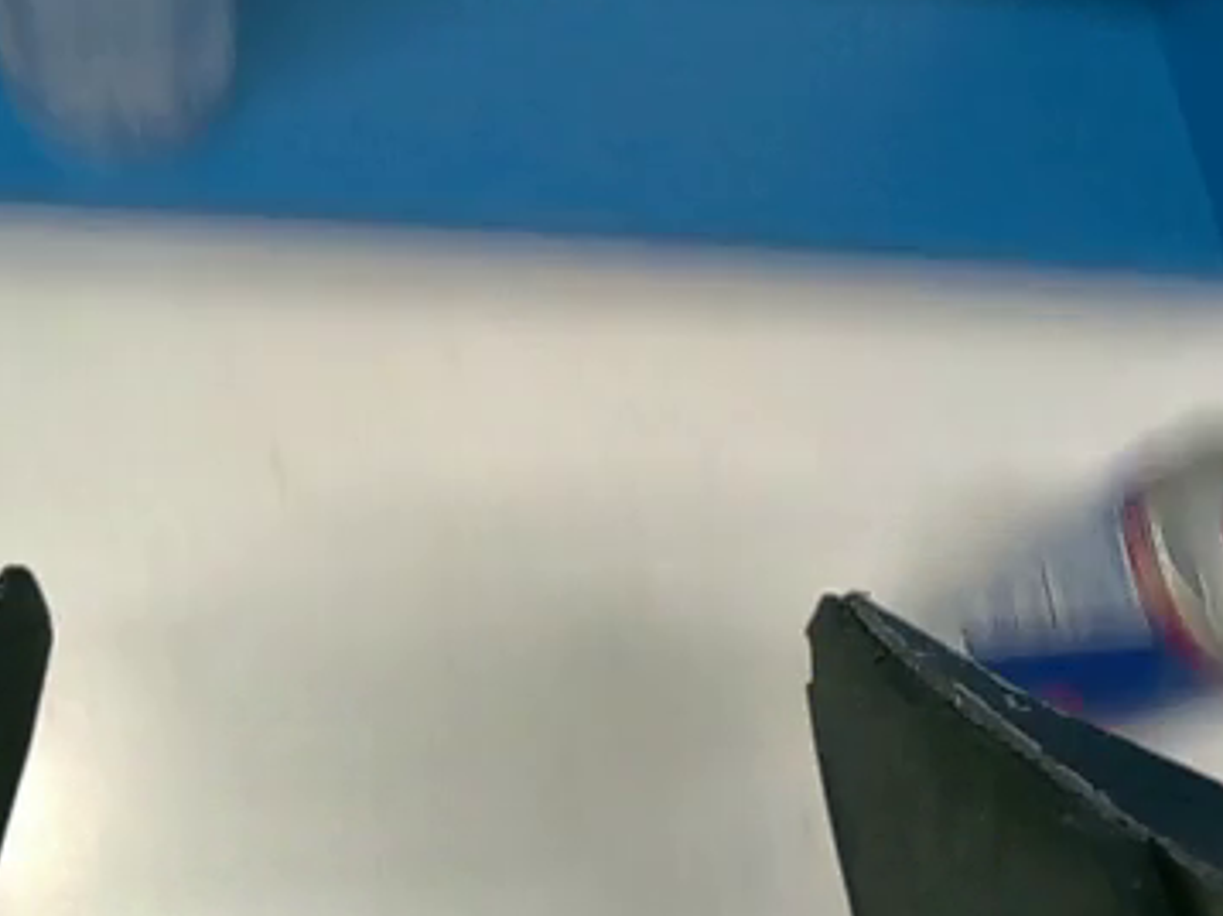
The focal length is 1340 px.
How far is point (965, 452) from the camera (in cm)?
41.0
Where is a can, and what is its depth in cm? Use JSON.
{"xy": [1221, 569], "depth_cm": 25.2}
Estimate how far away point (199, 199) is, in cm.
38.3
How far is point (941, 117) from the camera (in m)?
0.451
